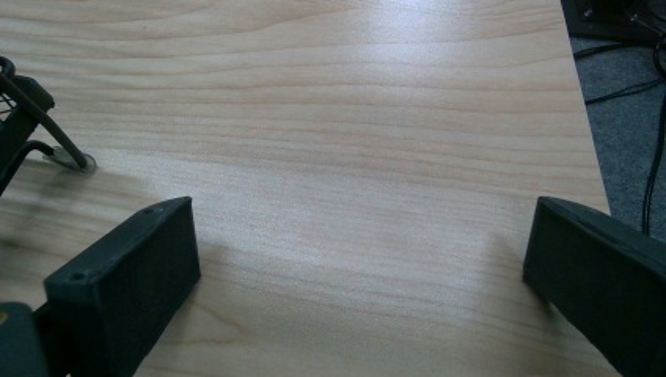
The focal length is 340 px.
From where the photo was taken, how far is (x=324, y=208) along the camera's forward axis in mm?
106

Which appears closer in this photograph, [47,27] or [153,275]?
[153,275]

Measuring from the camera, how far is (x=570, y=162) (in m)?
0.110

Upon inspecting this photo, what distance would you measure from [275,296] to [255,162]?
1.73 inches

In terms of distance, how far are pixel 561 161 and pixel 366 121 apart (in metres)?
0.065

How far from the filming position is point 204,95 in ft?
0.417

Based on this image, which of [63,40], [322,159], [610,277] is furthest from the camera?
[63,40]

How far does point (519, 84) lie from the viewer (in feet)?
0.408

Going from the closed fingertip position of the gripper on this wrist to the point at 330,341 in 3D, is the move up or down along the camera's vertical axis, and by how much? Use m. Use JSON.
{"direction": "down", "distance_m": 0.034}

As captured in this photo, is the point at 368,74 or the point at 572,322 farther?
the point at 368,74

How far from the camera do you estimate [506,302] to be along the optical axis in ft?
0.302

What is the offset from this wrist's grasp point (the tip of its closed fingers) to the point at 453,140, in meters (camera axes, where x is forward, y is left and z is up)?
(0.003, -0.032, 0.023)

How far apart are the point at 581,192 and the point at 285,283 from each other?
95 mm

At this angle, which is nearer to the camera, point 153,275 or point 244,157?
point 153,275

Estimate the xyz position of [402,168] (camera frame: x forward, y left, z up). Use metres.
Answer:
(0.111, -0.023, 0.006)

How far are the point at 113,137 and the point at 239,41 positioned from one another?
2.38 inches

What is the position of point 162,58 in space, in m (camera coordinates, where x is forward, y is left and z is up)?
(0.136, 0.068, 0.052)

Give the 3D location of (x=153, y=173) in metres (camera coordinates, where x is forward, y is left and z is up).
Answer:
(0.113, 0.059, 0.005)

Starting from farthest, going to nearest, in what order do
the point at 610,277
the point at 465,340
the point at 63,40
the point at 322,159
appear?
the point at 63,40
the point at 322,159
the point at 465,340
the point at 610,277

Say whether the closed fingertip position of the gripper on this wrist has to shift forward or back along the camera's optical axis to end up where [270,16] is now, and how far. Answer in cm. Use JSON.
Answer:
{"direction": "forward", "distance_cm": 3.1}

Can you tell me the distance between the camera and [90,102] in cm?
12.7

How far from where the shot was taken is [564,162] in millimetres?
110

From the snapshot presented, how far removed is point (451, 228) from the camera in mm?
102

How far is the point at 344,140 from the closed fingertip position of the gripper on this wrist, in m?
0.023

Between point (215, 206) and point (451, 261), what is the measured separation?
7.3 centimetres

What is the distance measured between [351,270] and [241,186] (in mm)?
44

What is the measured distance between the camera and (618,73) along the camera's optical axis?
93.1cm
